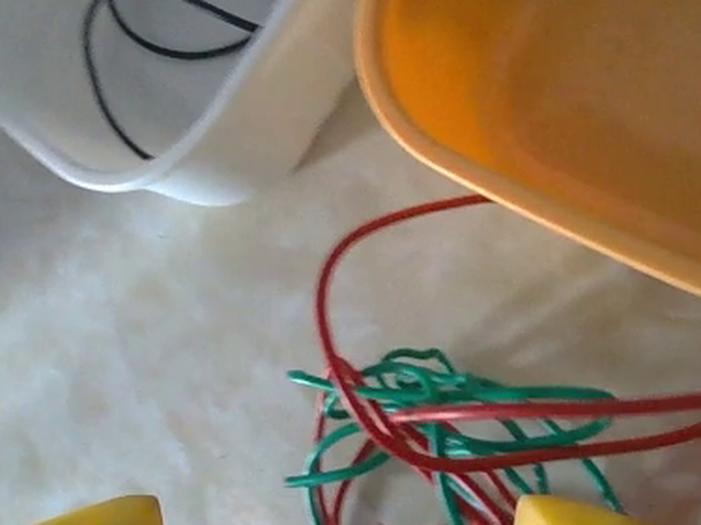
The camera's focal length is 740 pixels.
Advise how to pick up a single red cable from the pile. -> Gently untangle it before lifting.
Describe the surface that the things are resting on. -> A pale, mottled, cream-coloured surface.
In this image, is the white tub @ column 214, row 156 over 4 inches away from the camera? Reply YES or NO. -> YES
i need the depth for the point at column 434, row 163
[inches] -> 6.9 inches
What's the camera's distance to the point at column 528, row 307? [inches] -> 8.9 inches
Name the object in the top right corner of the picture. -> It is an orange plastic container.
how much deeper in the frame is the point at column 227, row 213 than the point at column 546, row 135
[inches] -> 2.0 inches
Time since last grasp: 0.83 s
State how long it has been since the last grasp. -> 0.83 s
